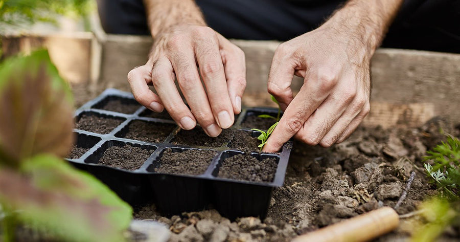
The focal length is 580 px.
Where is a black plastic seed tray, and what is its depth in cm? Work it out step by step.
Location: (171, 184)
Edges: (74, 132), (271, 193)
Size in pixels = √((271 - 74)² + (193 - 132)²) = 206 px
Real size ≈ 17.0 cm
Distance = focal length · real size / size in pixels = 580 · 17.0 / 206 = 47.9 cm
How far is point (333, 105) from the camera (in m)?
0.505
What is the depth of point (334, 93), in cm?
50.4
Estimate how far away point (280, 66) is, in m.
0.515
